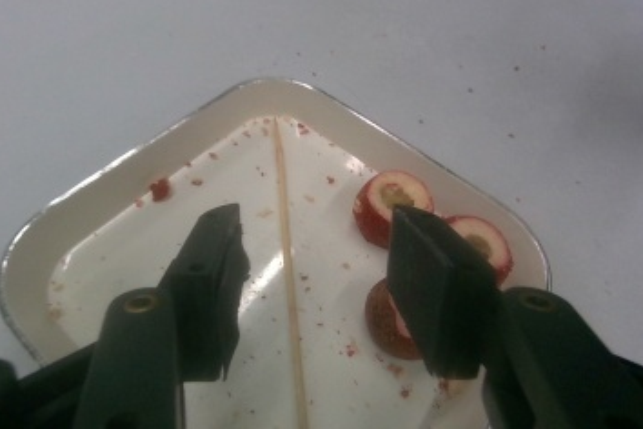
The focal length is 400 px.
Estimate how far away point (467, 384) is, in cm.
13.2
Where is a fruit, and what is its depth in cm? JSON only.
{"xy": [395, 188], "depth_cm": 15.5}
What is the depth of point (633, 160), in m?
0.21
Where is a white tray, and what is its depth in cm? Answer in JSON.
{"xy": [95, 248], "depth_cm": 14.6}
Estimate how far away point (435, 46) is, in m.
0.25
